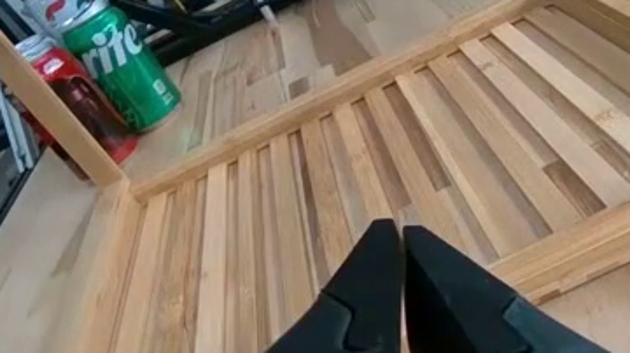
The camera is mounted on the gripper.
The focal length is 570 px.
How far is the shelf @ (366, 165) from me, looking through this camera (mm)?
369 mm
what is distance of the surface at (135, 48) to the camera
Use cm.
54.8 cm
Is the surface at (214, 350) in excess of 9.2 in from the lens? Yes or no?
Yes
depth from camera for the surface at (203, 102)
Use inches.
22.9 in
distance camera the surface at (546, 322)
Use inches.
2.6 in
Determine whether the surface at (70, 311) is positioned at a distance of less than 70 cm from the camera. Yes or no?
Yes
